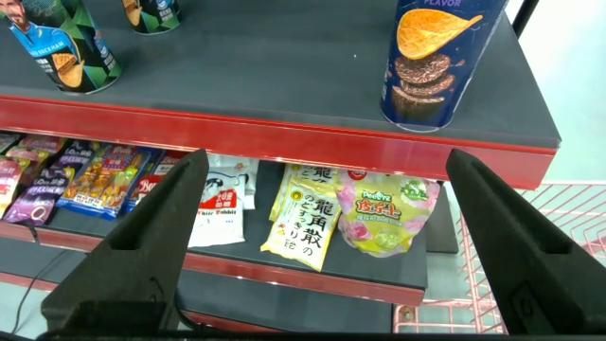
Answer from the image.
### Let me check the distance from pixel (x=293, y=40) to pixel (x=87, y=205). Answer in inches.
24.7 inches

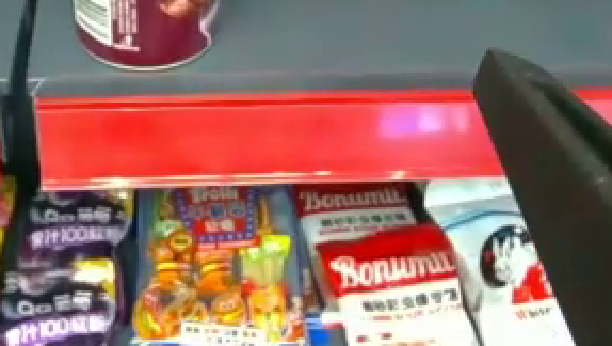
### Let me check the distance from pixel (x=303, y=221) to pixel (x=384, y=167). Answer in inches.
16.7 inches

